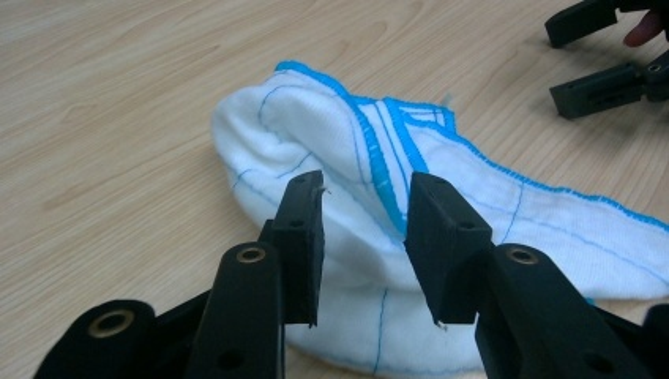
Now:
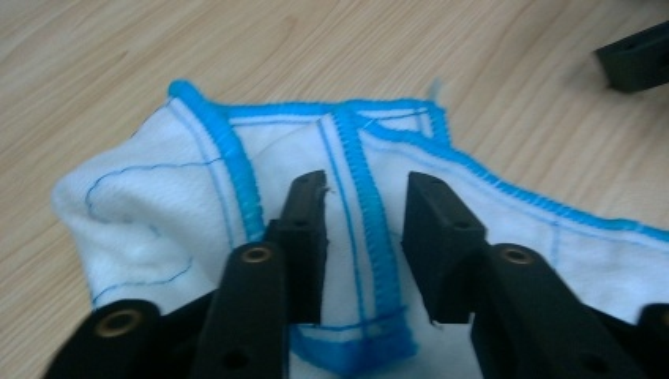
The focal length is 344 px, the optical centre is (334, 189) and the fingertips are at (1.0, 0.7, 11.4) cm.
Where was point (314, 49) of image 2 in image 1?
[362, 64]
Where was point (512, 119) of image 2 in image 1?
[496, 125]
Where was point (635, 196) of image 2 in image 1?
[571, 178]
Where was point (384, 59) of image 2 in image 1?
[412, 77]
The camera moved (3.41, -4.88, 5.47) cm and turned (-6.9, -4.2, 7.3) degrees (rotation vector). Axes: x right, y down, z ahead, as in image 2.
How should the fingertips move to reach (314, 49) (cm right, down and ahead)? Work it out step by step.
Match in image 1: (362, 64)
Lens distortion: small
Without the rotation = (362, 64) rotated by (6.9, 4.2, -7.3) degrees = (370, 9)
Shift in x = 370 - 314 = 56 px
Pixels from centre = 370 - 334 = 36 px
Depth = (focal length * move right - pixels from centre * move ahead) / shift = (344 * 3.41 - 36 * 5.47) / 56 = (1173.04 - 196.92) / 56 = 976.12 / 56 = 17.4 cm
Right of the camera = (x - centre x) * depth / focal length = (314 - 334) * 17.4 / 344 = -1.0 cm
Down from the camera = (y - centre y) * depth / focal length = (49 - 189) * 17.4 / 344 = -7.1 cm
From the fingertips = (right, down, depth) - fingertips = (-1.0, -7.1, 17.4) - (1.0, 0.7, 11.4) = (-2.0, -7.8, 6.0) cm
Would closing now pinch that exact spot? no
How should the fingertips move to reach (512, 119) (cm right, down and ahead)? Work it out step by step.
Match in image 1: (496, 125)
Lens distortion: small
Without the rotation = (496, 125) rotated by (6.9, 4.2, -7.3) degrees = (521, 54)
Shift in y = 54 - 119 = -65 px
Pixels from centre = 54 - 189 = -135 px
Depth = (focal length * move down - pixels from centre * move ahead) / shift = (344 * (-4.88) - (-135) * 5.47) / (-65) = (-1678.72 - (-738.45)) / (-65) = -940.27 / (-65) = 14.5 cm
Right of the camera = (x - centre x) * depth / focal length = (512 - 334) * 14.5 / 344 = 7.5 cm
Down from the camera = (y - centre y) * depth / focal length = (119 - 189) * 14.5 / 344 = -3.0 cm
From the fingertips = (right, down, depth) - fingertips = (7.5, -3.0, 14.5) - (1.0, 0.7, 11.4) = (6.5, -3.7, 3.1) cm
Would closing now pinch that exact spot? no
